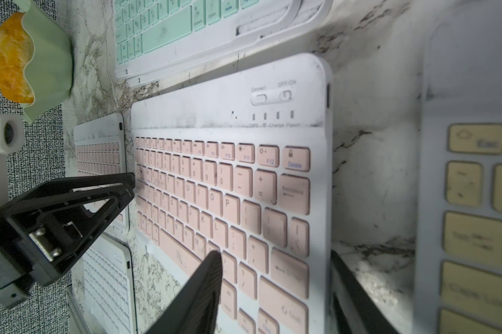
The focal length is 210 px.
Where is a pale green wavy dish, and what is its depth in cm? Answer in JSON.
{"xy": [48, 71], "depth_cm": 38.8}
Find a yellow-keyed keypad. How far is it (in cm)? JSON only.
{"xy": [474, 236], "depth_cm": 7.5}
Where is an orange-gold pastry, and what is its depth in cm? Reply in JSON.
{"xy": [20, 52], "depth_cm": 35.9}
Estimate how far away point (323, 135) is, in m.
0.088
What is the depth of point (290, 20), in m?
0.110
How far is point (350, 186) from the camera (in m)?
0.102
